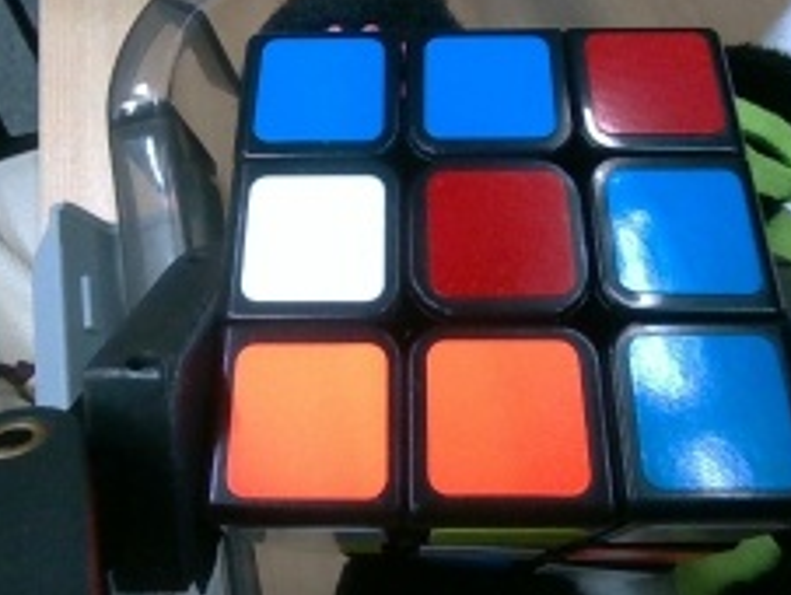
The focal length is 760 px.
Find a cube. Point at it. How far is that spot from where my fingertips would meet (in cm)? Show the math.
Where the fingertips would meet: pixel (461, 302), depth ~ 11.2 cm
Cube: pixel (505, 274), depth ~ 7.6 cm
Ahead = object depth - fingertip depth = 7.6 - 11.2 = -3.6 cm
Right of the fingertips ~ 0.2 cm
Down from the fingertips ~ -0.5 cm
Straight-line distance = sqrt(ahead**2 + right**2 + down**2) = sqrt((-3.6)**2 + 0.2**2 + (-0.5)**2) = 3.6 cm
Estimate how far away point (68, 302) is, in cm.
12.7
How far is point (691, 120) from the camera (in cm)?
8.3
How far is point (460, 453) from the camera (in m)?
0.068
